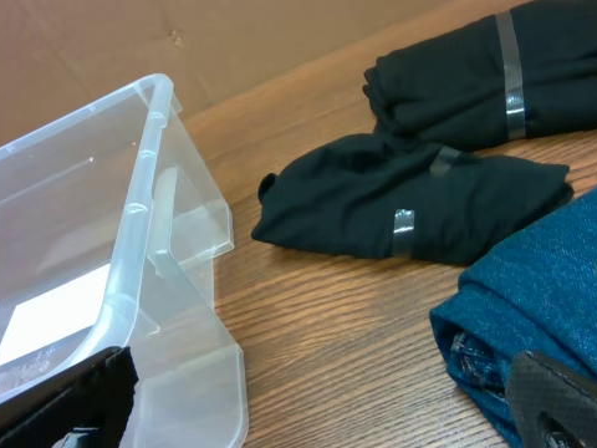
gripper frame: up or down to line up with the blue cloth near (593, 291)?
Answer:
down
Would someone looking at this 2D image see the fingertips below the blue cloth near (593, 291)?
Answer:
yes
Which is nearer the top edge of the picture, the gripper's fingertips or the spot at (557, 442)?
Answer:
the gripper's fingertips
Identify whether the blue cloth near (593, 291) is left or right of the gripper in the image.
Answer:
right
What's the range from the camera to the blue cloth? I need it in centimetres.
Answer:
16 cm
